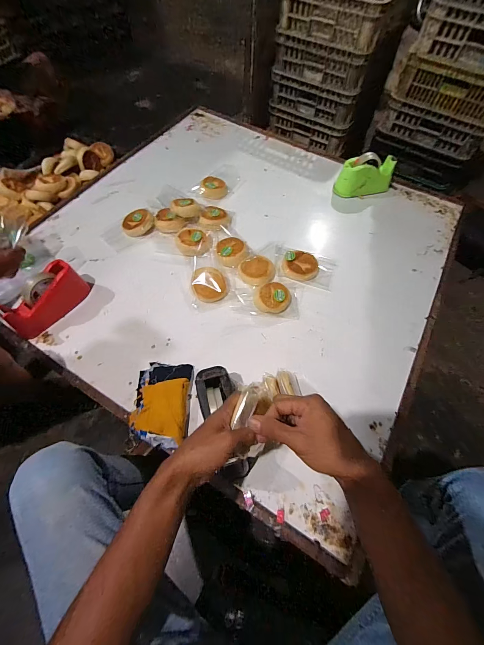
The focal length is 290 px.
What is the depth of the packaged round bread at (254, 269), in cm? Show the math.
Opposite edges: (238, 270), (275, 270)
Actual span ≈ 10.6 cm
Span in the image = 275 - 238 = 37 px
Distance = focal length × actual span / span in the image = 290 × 10.6 / 37 = 83.1 cm
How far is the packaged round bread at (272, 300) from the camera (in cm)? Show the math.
Opposite edges: (253, 298), (291, 298)
Actual span ≈ 10.2 cm
Span in the image = 291 - 253 = 38 px
Distance = focal length × actual span / span in the image = 290 × 10.2 / 38 = 77.8 cm
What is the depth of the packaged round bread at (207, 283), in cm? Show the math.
Opposite edges: (190, 285), (228, 285)
Actual span ≈ 10.4 cm
Span in the image = 228 - 190 = 38 px
Distance = focal length × actual span / span in the image = 290 × 10.4 / 38 = 79.4 cm
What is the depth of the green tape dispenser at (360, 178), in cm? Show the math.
Opposite edges: (337, 175), (393, 175)
Actual span ≈ 19.6 cm
Span in the image = 393 - 337 = 56 px
Distance = focal length × actual span / span in the image = 290 × 19.6 / 56 = 101.5 cm
